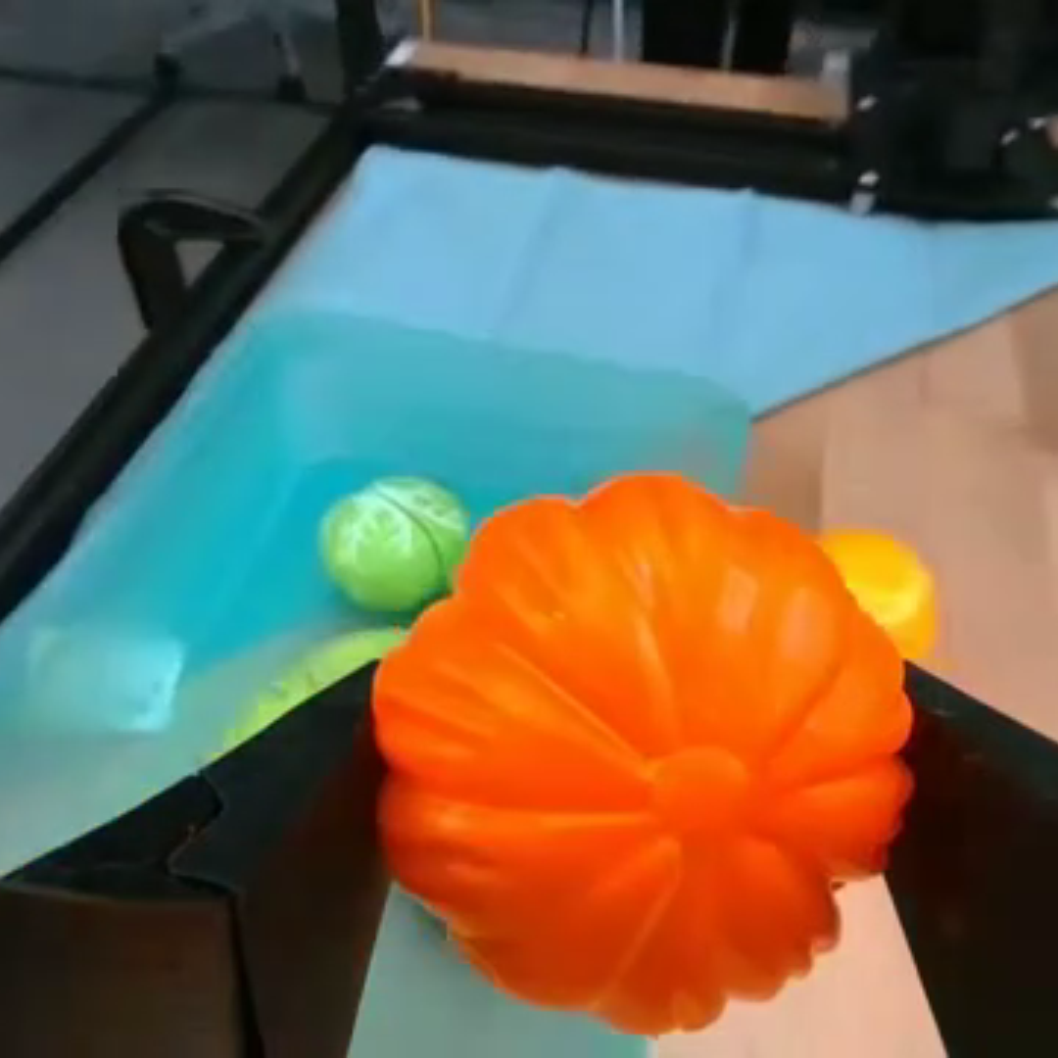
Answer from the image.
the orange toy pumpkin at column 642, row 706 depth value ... 8.1 centimetres.
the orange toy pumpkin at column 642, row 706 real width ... 4.4 centimetres.
